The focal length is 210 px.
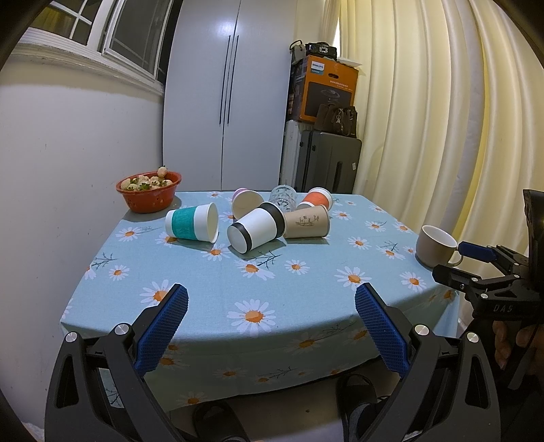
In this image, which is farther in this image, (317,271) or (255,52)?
(255,52)

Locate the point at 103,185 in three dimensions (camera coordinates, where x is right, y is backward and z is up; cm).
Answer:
(-73.7, -68.2, 18.2)

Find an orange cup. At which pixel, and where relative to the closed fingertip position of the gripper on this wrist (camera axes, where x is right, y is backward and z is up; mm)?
(315, 199), offset (104, -372, 104)

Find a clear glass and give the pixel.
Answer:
[283, 196]

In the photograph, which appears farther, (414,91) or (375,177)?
(375,177)

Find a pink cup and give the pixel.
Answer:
(245,203)

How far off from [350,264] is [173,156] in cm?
164.7

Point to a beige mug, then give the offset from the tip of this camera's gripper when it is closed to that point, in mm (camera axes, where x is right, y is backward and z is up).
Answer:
(436,245), offset (342, -210, -4)

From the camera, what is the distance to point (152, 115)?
3.886 feet

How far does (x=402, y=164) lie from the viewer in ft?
3.472

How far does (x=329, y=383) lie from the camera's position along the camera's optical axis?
0.501 m

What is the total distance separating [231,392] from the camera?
30.3 centimetres

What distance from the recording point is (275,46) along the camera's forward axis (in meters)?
1.261

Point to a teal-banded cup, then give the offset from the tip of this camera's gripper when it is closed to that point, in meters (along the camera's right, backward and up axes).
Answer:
[193,222], offset (-0.141, -0.222, 0.043)

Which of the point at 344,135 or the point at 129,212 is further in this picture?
the point at 344,135

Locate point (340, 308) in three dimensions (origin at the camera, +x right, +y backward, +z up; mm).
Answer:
(97, -275, -116)

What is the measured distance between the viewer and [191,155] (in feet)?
5.146

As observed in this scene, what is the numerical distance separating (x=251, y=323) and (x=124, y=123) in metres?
1.133

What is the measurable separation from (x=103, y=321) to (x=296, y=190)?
1.562 m

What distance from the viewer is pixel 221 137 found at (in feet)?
5.129

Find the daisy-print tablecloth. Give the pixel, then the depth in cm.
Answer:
[306, 244], 42.2 cm

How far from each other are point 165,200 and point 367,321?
20.20 inches

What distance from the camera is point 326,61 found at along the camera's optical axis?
115.5cm
